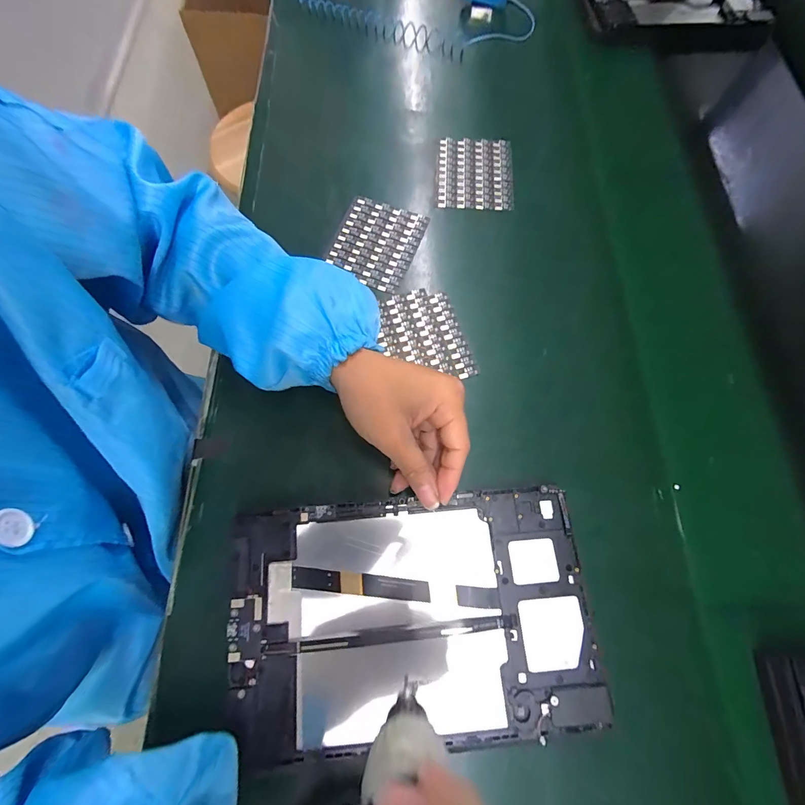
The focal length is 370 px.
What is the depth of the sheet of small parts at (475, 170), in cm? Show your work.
Edge pixels: (436, 174), (512, 174)
True span ≈ 8.2 cm
Span in pixels = 512 - 436 = 76 px
Depth = focal length × true span / span in pixels = 370 × 8.2 / 76 = 39.9 cm
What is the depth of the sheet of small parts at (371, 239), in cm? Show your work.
Edge pixels: (409, 211), (372, 290)
True span ≈ 8.7 cm
Span in pixels = √((409 - 372)² + (290 - 211)²) = 87 px
Depth = focal length × true span / span in pixels = 370 × 8.7 / 87 = 37.0 cm
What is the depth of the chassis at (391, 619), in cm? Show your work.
Edge pixels: (225, 629), (592, 631)
True span ≈ 24.8 cm
Span in pixels = √((592 - 225)² + (631 - 629)²) = 367 px
Depth = focal length × true span / span in pixels = 370 × 24.8 / 367 = 25.0 cm
